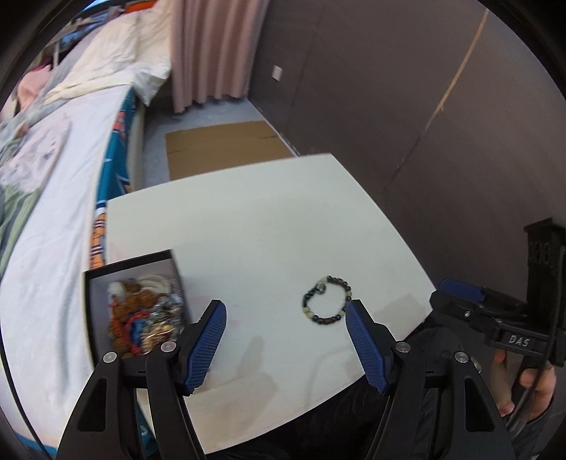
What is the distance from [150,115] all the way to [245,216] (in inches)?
60.94

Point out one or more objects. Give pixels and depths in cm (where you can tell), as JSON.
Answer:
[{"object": "white table", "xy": [255, 226], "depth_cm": 29.5}, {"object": "black jewelry box", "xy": [136, 301], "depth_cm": 17.7}, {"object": "bed", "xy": [46, 198]}, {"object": "dark wall", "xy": [407, 106], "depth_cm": 52.2}]

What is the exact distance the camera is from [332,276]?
0.912 ft

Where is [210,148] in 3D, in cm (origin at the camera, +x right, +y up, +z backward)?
(-40.6, 53.5, -106.2)

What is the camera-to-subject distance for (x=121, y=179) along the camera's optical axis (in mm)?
373

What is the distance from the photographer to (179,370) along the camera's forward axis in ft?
0.210

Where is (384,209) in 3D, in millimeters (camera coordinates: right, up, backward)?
(383, 139, -765)

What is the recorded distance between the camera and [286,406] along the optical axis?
17.9cm

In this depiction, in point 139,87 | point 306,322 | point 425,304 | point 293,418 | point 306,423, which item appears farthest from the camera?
point 139,87

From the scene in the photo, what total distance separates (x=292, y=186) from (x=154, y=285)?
0.849 feet

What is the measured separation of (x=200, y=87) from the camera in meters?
1.144

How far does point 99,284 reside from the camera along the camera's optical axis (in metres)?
0.160

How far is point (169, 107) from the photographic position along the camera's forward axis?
120.9 centimetres

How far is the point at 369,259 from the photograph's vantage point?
12.07 inches

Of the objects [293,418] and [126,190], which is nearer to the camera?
[293,418]

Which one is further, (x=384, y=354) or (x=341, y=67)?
(x=341, y=67)

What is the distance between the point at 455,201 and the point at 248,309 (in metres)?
0.646

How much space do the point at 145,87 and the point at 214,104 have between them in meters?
0.811
